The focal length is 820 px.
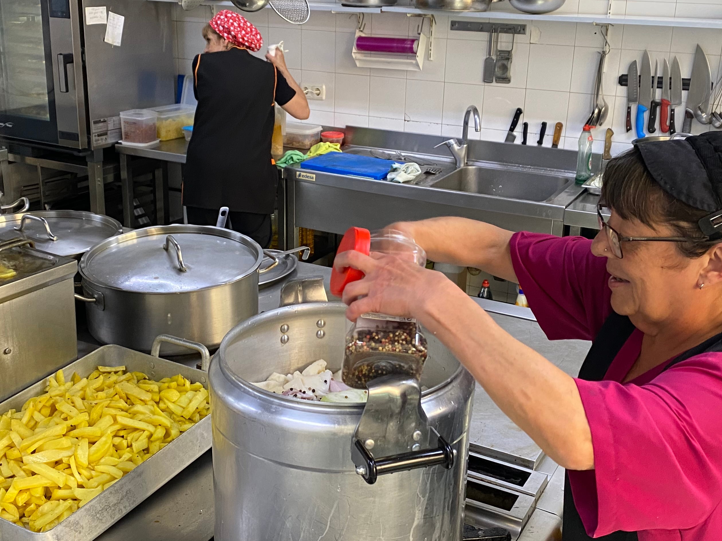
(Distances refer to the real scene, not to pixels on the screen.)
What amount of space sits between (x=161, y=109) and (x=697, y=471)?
4.35 m

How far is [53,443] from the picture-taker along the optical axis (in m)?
1.32

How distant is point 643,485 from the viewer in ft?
3.01

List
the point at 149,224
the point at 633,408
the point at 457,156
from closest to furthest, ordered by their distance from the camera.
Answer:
the point at 633,408 → the point at 457,156 → the point at 149,224

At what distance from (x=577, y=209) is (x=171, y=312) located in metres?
2.26

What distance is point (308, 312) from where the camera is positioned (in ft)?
4.01

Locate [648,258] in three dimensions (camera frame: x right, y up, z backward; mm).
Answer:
(387, 17, -1109)

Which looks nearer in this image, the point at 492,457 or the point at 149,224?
the point at 492,457

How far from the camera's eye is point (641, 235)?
1102 millimetres

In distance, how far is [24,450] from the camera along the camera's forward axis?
1308 millimetres

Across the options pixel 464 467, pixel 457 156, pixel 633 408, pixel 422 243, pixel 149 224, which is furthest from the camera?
pixel 149 224

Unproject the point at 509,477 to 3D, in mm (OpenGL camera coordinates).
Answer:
(261, -363, -1455)

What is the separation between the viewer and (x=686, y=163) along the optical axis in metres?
1.05

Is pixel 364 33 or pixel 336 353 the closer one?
pixel 336 353

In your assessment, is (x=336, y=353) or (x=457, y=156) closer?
(x=336, y=353)

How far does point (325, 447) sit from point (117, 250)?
115cm

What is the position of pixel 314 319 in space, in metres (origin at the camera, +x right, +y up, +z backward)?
(-0.07, -0.07, -1.23)

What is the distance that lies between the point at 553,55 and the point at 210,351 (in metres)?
2.92

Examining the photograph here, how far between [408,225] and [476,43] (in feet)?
9.98

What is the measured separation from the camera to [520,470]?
1.48 m

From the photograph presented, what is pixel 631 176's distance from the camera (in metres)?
1.10

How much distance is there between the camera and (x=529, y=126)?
167 inches

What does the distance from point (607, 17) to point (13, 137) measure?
10.7ft
